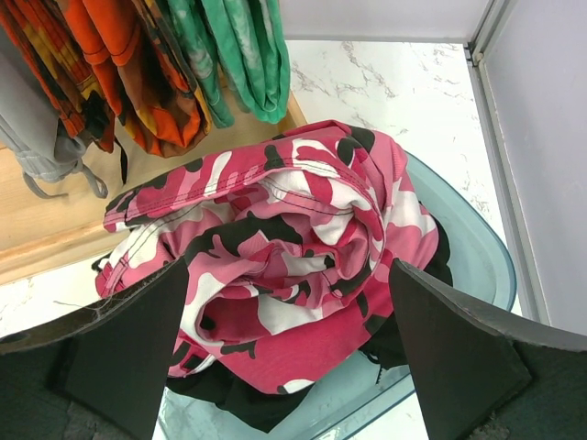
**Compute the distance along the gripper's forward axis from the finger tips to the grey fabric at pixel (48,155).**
6.6 in

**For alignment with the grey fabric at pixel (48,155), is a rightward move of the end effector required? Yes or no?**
no

